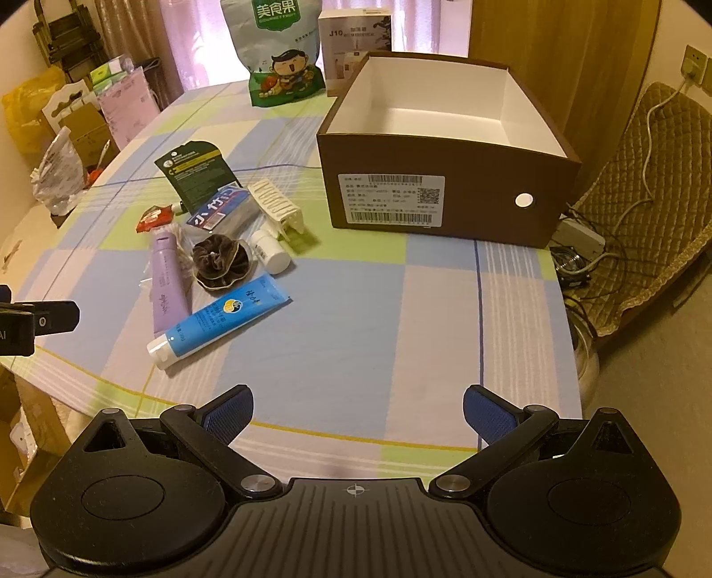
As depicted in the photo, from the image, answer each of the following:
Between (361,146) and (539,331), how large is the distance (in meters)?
0.23

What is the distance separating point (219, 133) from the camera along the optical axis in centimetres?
51.7

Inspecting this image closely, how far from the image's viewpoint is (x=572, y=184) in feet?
0.80

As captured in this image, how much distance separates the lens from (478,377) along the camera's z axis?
0.25m

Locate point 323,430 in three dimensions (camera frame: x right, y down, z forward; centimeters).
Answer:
(-2.4, 9.1, 23.4)

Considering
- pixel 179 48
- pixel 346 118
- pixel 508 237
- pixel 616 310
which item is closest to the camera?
pixel 508 237

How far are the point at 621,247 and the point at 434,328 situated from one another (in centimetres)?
66.0

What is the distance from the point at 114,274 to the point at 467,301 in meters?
0.41

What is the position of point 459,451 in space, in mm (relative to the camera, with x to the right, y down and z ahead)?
(75, 104, 217)

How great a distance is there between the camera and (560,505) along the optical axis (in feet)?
0.14

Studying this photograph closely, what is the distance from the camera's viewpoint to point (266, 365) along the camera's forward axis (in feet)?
0.87

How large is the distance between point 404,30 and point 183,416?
1633 mm

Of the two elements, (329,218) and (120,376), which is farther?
(329,218)

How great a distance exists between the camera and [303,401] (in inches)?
9.73

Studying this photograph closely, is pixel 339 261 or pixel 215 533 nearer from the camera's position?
pixel 215 533

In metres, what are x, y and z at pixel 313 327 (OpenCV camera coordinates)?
(-0.036, 0.017, 0.284)

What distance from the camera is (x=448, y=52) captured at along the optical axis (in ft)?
3.59

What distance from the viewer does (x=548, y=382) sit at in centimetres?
23.9

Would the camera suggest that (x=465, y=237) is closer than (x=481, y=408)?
No

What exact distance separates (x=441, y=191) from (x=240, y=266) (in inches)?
8.09

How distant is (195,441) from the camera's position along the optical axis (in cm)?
6.9

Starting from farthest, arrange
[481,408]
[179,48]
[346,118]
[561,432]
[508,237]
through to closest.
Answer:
[179,48]
[346,118]
[508,237]
[481,408]
[561,432]

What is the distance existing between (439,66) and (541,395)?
50.6 centimetres
